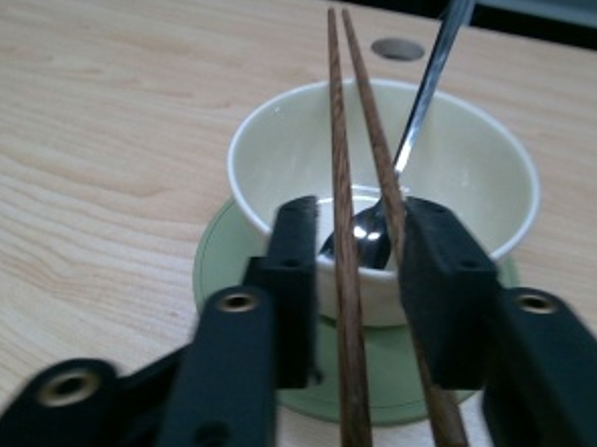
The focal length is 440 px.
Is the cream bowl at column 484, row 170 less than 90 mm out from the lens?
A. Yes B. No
B.

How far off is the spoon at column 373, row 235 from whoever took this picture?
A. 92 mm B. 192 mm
B.

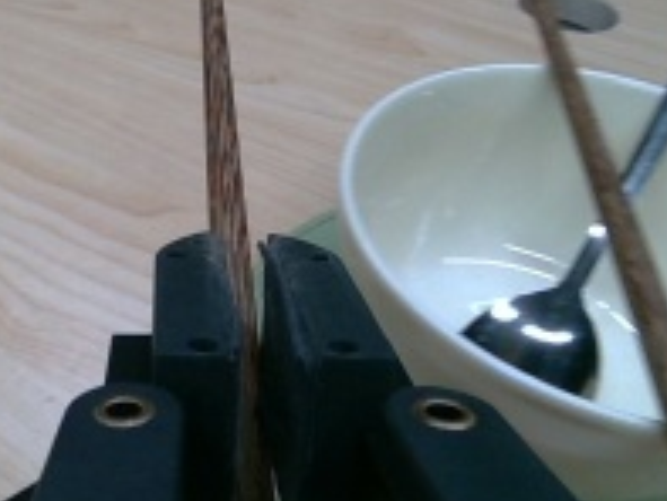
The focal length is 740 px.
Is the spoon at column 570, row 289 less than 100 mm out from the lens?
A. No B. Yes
A.

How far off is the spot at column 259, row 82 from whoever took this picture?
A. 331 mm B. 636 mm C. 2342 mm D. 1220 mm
A.

